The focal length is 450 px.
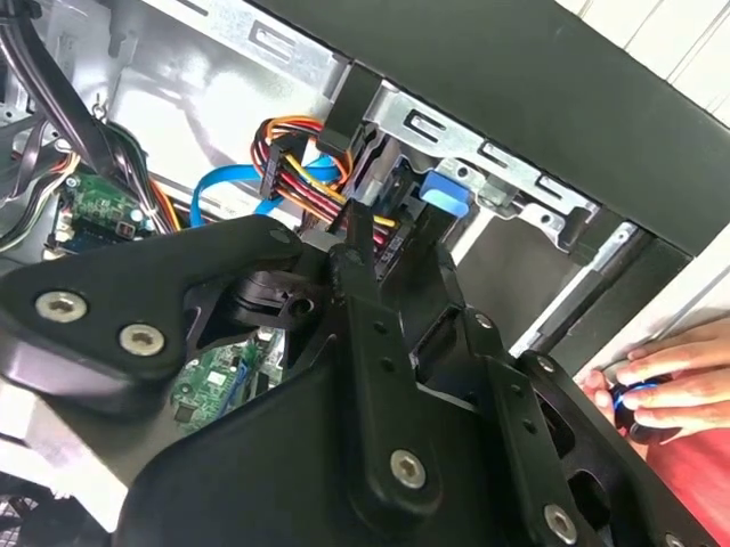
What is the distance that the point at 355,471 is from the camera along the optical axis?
6.5 cm

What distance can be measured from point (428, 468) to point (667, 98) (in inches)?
4.84

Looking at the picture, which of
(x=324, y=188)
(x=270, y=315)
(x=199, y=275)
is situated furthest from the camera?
(x=324, y=188)

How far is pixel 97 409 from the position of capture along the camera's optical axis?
0.218 ft

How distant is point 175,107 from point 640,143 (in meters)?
0.26

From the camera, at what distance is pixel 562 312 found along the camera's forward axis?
0.17 metres

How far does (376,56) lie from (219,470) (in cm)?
10.2

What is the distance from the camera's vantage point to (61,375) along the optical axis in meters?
0.06

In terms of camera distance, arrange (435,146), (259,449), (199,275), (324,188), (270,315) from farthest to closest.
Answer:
(324,188), (435,146), (270,315), (199,275), (259,449)

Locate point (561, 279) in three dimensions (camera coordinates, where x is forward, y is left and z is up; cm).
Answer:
(17.2, -7.6, -0.4)

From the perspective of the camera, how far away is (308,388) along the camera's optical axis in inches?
3.15

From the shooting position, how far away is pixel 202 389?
0.39 metres

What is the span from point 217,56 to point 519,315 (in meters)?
0.23

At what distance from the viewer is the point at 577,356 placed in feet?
0.57

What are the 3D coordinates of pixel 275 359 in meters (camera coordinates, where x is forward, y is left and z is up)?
(0.372, 0.072, -0.073)

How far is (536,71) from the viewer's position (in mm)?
120

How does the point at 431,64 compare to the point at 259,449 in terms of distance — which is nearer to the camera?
the point at 259,449

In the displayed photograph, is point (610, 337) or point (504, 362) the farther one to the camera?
point (610, 337)

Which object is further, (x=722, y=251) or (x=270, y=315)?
(x=722, y=251)

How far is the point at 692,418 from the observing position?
358 millimetres

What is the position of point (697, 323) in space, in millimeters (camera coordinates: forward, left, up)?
(400, -299, -47)

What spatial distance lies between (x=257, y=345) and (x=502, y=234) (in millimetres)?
213

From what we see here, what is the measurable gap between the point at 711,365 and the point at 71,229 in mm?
491
